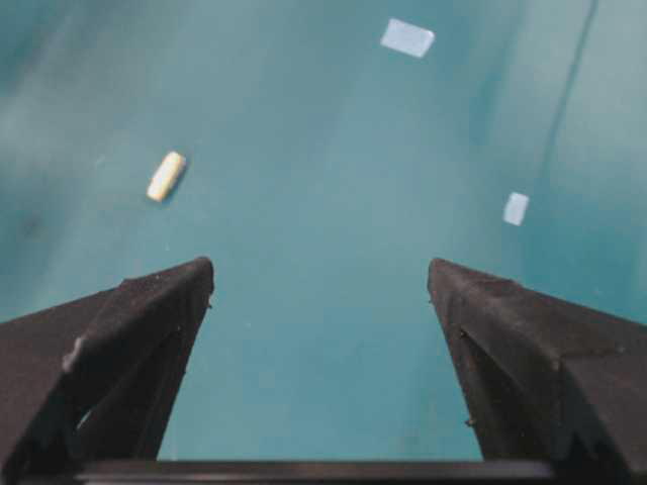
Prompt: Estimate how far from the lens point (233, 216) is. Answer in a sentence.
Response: The distance from the camera to point (233, 216) is 0.333 metres.

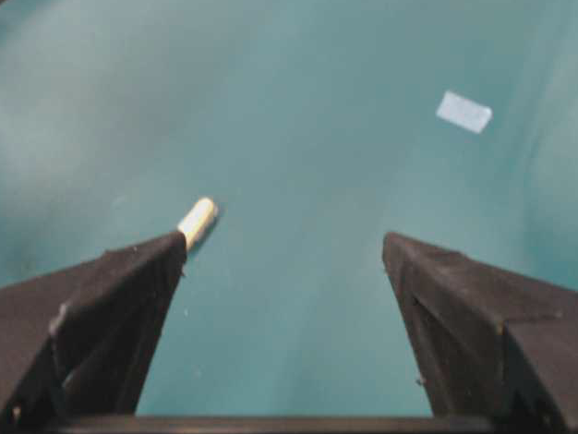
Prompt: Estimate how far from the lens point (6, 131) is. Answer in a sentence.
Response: The distance from the camera to point (6, 131) is 0.254 metres.

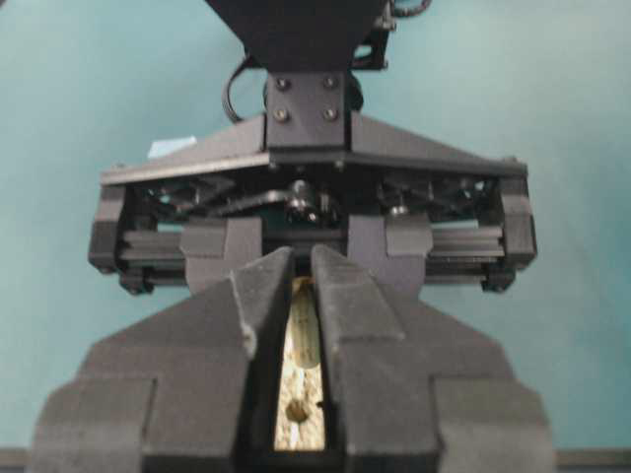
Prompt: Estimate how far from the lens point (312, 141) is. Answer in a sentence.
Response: The distance from the camera to point (312, 141) is 0.204 metres.

